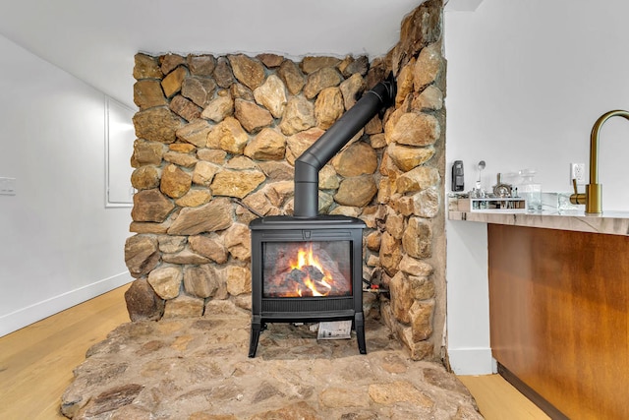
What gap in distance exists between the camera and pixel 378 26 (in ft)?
6.25

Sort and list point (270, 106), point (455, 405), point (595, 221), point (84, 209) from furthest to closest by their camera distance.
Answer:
point (84, 209) → point (270, 106) → point (455, 405) → point (595, 221)

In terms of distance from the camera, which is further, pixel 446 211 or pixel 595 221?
pixel 446 211

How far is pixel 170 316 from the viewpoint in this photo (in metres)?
2.21

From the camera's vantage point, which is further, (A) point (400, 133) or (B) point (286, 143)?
(B) point (286, 143)

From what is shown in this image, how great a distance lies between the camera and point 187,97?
226 cm

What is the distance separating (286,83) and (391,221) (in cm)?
127

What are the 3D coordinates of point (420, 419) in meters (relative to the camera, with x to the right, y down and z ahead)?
(0.43, 0.85, 1.24)

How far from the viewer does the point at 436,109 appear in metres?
1.66

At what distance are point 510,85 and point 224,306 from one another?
7.42 feet

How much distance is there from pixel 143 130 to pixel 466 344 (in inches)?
99.0

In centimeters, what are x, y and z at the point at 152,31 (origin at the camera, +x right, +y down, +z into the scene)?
(-105, -116, 199)

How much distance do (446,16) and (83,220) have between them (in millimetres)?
3371

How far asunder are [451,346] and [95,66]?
332 cm

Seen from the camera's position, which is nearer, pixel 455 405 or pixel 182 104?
pixel 455 405

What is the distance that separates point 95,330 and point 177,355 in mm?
970

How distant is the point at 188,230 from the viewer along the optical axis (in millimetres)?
2234

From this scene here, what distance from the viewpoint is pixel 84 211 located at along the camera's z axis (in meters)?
2.92

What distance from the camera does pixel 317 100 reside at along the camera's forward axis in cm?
226

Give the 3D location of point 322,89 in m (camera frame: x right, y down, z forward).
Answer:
(0.06, -0.89, 2.26)

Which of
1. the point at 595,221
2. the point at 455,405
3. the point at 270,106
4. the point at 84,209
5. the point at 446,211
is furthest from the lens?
the point at 84,209

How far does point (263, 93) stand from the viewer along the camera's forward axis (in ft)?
7.38

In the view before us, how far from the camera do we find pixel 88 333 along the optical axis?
7.12 feet
